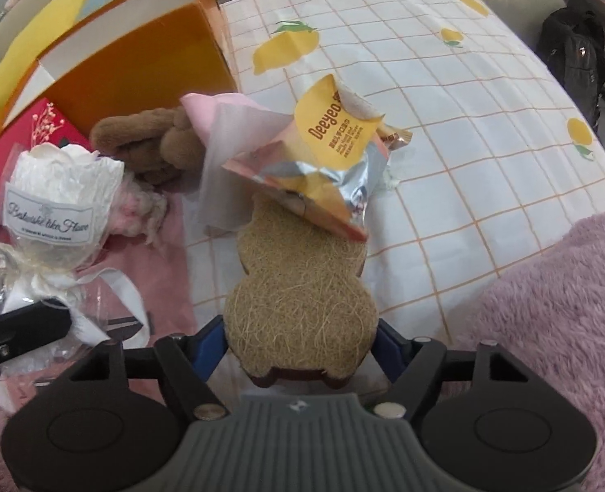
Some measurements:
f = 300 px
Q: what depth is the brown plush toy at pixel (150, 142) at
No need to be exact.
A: 7 in
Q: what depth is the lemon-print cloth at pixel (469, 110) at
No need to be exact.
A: 9 in
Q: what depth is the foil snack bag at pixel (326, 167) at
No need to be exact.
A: 6 in
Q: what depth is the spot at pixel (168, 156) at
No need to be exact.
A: 7 in
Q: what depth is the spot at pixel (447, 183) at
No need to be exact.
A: 8 in
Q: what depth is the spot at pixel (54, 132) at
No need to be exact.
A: 7 in
